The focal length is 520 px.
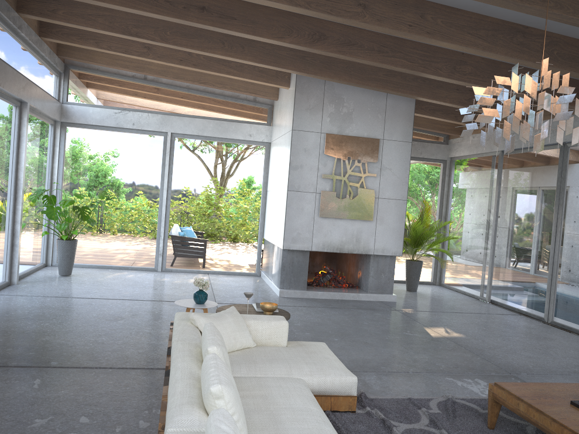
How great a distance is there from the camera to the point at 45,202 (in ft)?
29.8

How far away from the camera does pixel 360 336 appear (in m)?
6.22

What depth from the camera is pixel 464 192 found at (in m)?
10.4

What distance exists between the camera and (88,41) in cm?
804

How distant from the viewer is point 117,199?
30.4ft

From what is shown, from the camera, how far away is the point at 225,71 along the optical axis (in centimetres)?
847

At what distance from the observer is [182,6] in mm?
6116

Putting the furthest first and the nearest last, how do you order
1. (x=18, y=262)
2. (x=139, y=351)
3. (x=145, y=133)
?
(x=145, y=133) > (x=18, y=262) > (x=139, y=351)

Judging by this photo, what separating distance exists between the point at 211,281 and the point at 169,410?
6.95m

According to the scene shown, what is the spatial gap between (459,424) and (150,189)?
7.57 m

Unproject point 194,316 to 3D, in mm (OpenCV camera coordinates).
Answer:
(-743, 777, 4059)

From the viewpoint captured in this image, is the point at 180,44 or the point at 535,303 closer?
the point at 180,44

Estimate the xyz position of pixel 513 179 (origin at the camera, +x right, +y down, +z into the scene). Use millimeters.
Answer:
(3887, -656, 9054)

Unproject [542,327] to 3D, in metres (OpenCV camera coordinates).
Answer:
(3.67, 1.61, 7.55)

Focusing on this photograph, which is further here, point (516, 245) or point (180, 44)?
point (516, 245)

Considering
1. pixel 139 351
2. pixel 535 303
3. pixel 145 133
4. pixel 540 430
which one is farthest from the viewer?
pixel 145 133

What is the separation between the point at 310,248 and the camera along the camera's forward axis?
840 cm

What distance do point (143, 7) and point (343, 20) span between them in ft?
7.87

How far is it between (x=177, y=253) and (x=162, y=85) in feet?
10.6

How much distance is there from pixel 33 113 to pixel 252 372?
6386mm

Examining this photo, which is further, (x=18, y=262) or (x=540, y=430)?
(x=18, y=262)

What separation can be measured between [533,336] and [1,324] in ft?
21.3

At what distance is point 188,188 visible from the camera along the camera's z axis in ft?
33.1
